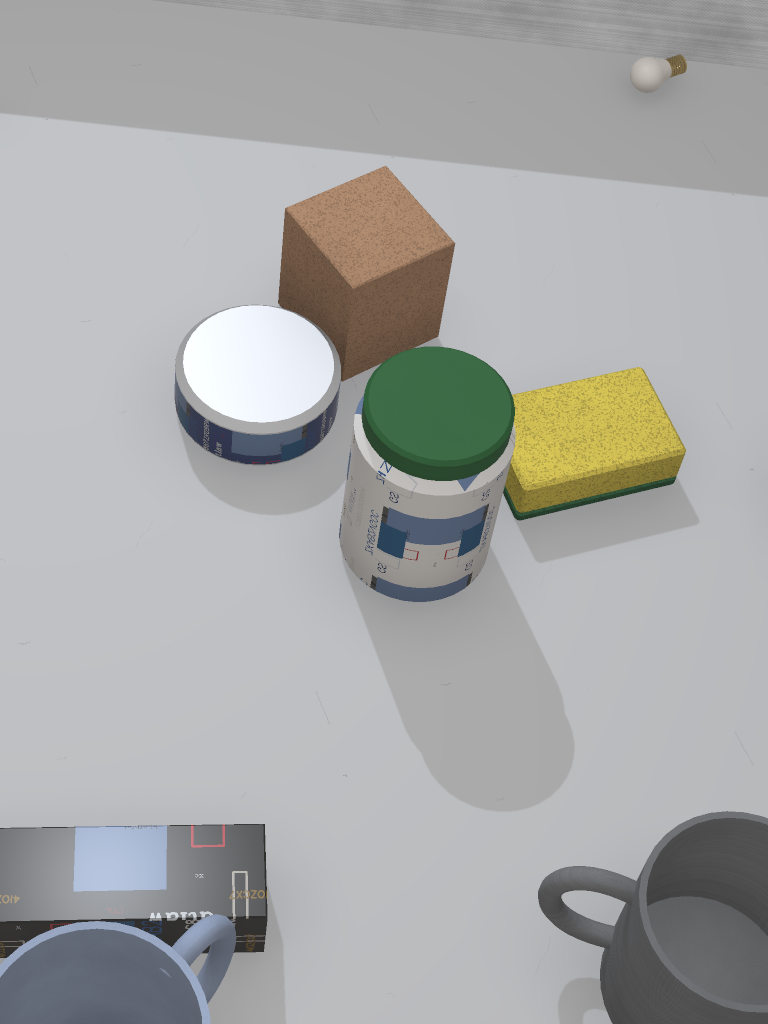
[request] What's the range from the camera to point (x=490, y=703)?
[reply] 90.9 cm
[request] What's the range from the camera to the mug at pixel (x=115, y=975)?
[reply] 74.5 cm
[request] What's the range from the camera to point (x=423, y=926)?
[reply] 84.1 cm
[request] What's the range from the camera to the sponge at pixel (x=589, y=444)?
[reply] 96.7 cm
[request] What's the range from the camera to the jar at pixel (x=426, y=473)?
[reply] 84.9 cm
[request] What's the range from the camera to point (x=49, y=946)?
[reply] 70.9 cm
